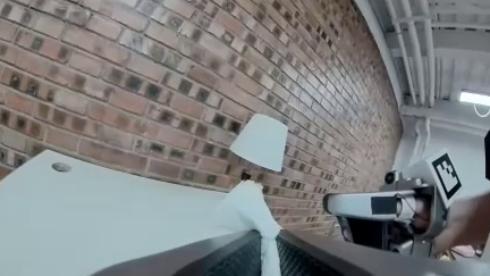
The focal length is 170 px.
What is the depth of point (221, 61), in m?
0.617
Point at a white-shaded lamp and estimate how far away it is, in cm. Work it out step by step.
Location: (261, 141)
Opposite edges: (242, 131), (284, 150)
Span in the image = sqrt((284 - 242)**2 + (150 - 131)**2) = 46 px
Real span ~ 16.9 cm
Distance from the camera = focal length * real span / span in the image = 170 * 16.9 / 46 = 62.5 cm
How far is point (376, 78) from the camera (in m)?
1.524
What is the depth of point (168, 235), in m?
0.318
